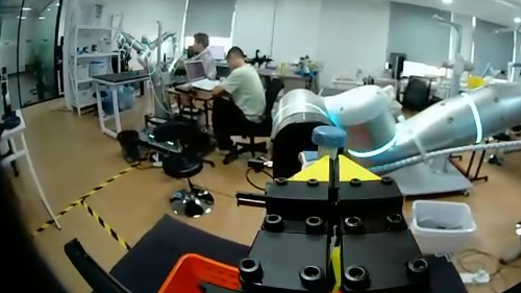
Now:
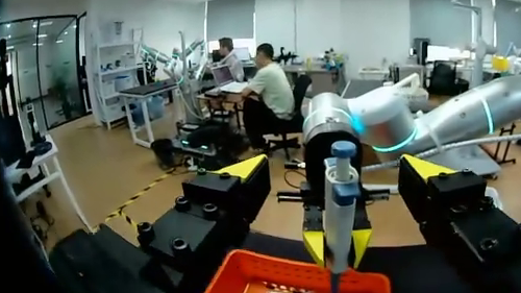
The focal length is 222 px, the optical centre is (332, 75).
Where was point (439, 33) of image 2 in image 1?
[415, 50]
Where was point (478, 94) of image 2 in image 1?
[466, 99]
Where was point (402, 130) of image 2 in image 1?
[383, 134]
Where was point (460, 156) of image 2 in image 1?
[430, 171]
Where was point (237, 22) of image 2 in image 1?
[215, 20]
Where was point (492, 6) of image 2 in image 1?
[472, 26]
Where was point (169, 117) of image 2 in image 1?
[138, 109]
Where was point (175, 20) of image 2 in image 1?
[156, 11]
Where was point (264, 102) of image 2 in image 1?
[234, 103]
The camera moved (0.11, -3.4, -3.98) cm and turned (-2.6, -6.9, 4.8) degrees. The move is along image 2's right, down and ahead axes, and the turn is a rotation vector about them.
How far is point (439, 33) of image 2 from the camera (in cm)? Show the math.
Same point in image 1: (415, 50)
Lens distortion: too large to triangulate
Depth by eye ≈ 475.1 cm
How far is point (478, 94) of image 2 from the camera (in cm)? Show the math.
Same point in image 1: (466, 99)
Lens distortion: too large to triangulate
Depth by eye ≈ 35.6 cm
